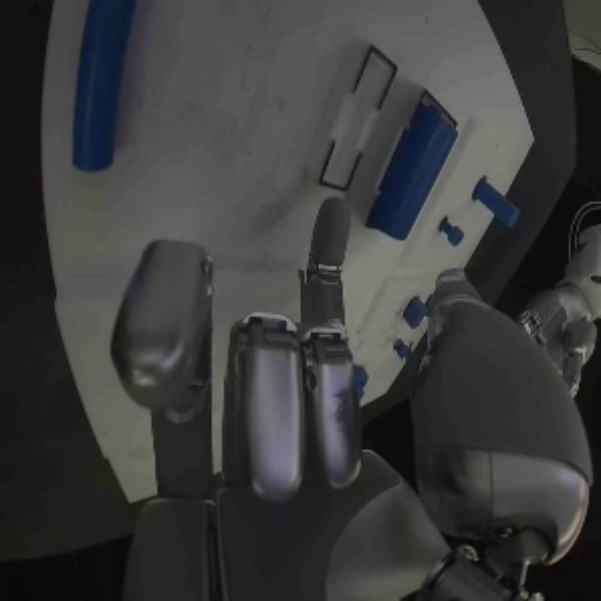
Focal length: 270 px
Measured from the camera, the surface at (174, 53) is 76 mm away.
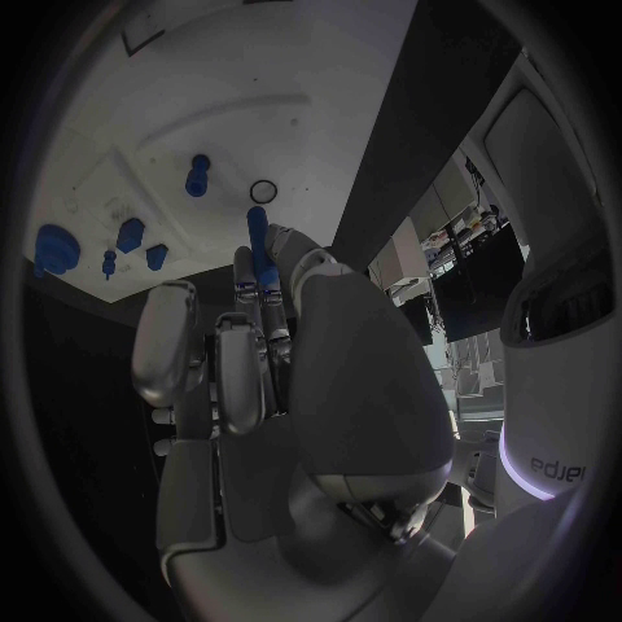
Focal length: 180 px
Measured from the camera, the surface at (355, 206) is 178 mm away.
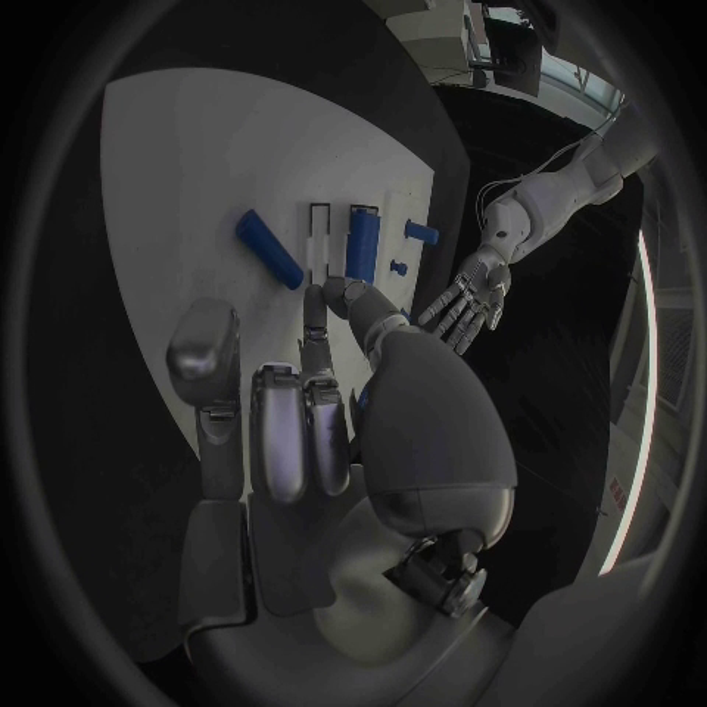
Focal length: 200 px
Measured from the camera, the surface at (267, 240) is 103 mm away.
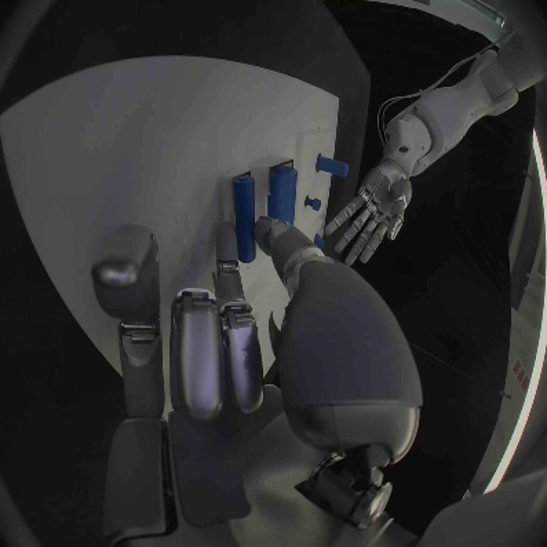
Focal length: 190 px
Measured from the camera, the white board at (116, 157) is 68 mm away.
